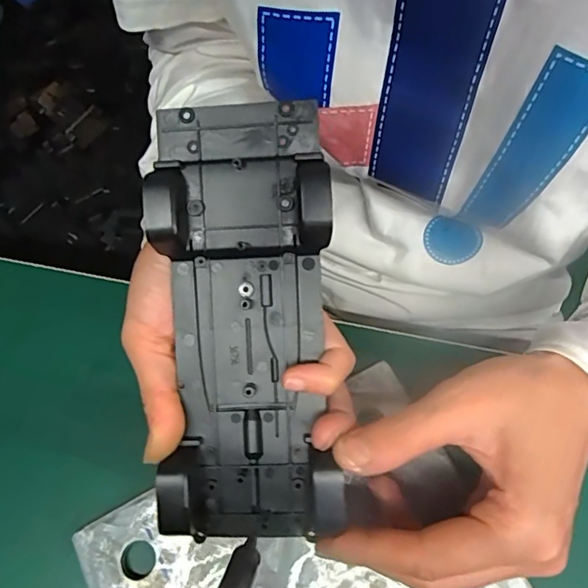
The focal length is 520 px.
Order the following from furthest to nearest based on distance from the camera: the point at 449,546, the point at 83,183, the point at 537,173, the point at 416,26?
the point at 83,183 → the point at 537,173 → the point at 416,26 → the point at 449,546

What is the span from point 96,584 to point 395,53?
0.984ft

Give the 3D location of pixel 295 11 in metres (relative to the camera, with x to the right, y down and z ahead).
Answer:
(0.000, -0.128, 0.236)

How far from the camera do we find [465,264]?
0.370m

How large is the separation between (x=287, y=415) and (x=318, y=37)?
175 mm

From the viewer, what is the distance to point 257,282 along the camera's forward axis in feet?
0.771

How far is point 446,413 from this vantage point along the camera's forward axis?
0.218m

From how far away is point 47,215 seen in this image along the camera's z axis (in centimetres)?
86.2

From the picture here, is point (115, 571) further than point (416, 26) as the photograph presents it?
Yes

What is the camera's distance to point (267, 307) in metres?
0.236

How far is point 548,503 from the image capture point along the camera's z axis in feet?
0.660

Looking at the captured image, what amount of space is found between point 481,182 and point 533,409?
0.122m

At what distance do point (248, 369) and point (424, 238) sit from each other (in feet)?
0.615

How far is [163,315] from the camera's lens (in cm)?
23.8

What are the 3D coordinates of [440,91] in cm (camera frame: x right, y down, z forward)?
(7.0, -9.7, 24.9)

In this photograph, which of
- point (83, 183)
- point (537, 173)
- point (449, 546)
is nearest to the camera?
point (449, 546)

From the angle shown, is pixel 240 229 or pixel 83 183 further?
pixel 83 183

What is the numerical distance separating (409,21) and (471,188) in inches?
3.71

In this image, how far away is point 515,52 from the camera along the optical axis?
8.67 inches

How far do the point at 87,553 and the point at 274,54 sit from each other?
0.272 meters

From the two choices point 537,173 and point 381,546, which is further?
point 537,173

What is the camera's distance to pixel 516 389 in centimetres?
21.8

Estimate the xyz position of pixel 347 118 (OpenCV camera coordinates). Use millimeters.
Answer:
(28, -91, 270)
